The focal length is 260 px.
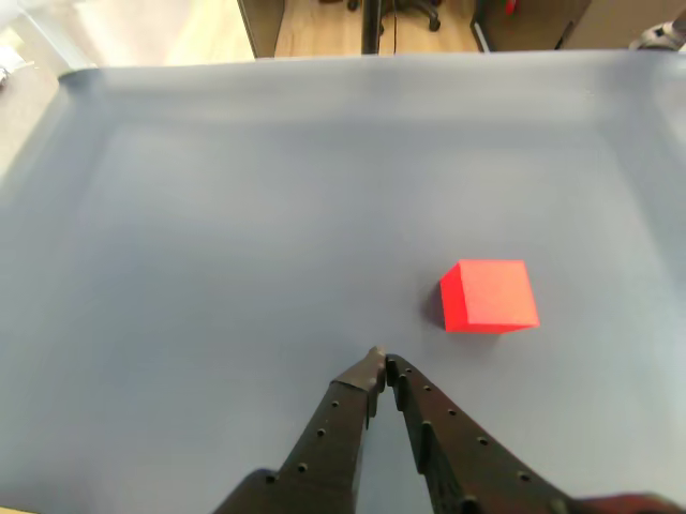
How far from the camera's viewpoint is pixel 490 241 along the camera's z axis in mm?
204

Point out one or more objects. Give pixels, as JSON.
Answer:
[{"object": "cube", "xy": [489, 295]}]

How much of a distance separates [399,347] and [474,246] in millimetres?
97

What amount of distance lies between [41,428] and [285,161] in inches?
10.34

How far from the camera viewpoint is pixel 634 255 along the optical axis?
0.20 metres

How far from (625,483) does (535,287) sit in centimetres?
12.0

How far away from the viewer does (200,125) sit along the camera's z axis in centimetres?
26.7

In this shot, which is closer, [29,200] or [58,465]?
[58,465]

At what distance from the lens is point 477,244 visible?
204 mm

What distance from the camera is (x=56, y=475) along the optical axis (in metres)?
0.16

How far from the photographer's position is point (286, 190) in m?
0.23

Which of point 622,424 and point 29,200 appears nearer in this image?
point 622,424

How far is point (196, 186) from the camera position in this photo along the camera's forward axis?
0.778 ft

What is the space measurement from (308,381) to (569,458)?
160mm

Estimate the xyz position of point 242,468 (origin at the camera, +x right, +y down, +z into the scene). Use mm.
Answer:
(-55, 126, 157)

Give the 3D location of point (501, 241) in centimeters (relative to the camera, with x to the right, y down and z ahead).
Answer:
(12.8, -1.2, 20.4)

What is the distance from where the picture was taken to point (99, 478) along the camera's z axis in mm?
158
